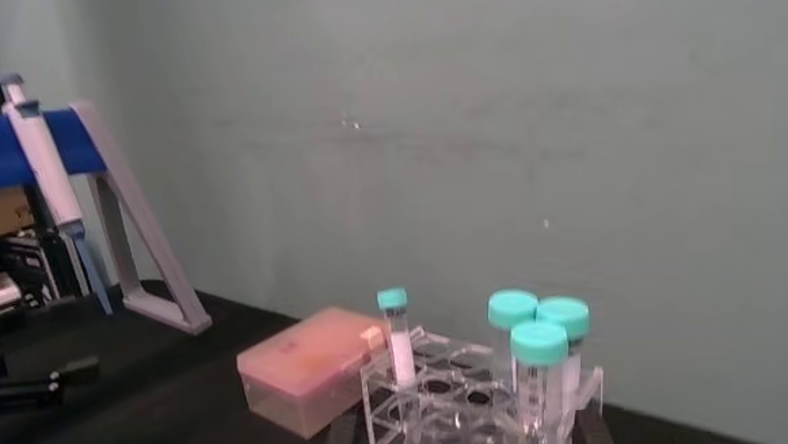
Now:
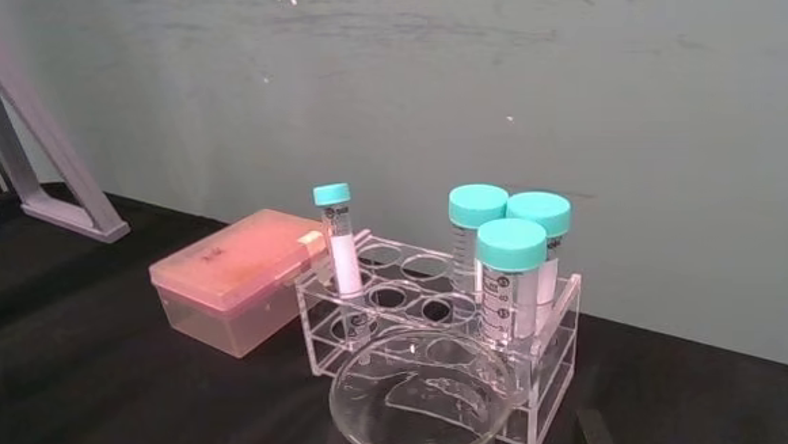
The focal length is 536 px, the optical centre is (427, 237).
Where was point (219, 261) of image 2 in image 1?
[294, 352]
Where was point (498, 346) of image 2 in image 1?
[530, 429]
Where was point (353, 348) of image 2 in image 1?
[406, 430]
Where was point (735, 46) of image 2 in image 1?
[746, 163]
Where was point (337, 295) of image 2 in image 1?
[394, 383]
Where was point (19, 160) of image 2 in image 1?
[127, 263]
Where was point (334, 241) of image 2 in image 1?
[393, 337]
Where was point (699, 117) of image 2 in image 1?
[719, 224]
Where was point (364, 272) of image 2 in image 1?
[417, 364]
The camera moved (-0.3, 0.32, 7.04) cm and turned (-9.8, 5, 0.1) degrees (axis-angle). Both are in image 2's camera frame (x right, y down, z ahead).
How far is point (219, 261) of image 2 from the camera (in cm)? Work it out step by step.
Match in image 1: (294, 352)
Lens distortion: small
Without the rotation = (294, 352) rotated by (9.8, -5, -0.1) degrees = (247, 261)
Disparity in x = 247 − 219 = 28 px
Pixels from centre = 247 − 427 = -180 px
Depth = (focal length × move right − pixels from centre × move ahead) ÷ disparity = (536 × (-0.3) − (-180) × 7.04) ÷ 28 = (-160.8 − (-1267.2)) ÷ 28 = 1106.4 ÷ 28 = 39.5 cm
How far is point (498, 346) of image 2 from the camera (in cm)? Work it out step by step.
Match in image 1: (530, 429)
Lens distortion: small
Without the rotation = (530, 429) rotated by (9.8, -5, -0.1) degrees = (479, 329)
Disparity in x = 479 − 498 = -19 px
Pixels from centre = 479 − 427 = 52 px
Depth = (focal length × move right − pixels from centre × move ahead) ÷ disparity = (536 × (-0.3) − 52 × 7.04) ÷ (-19) = (-160.8 − 366.08) ÷ (-19) = -526.88 ÷ (-19) = 27.7 cm
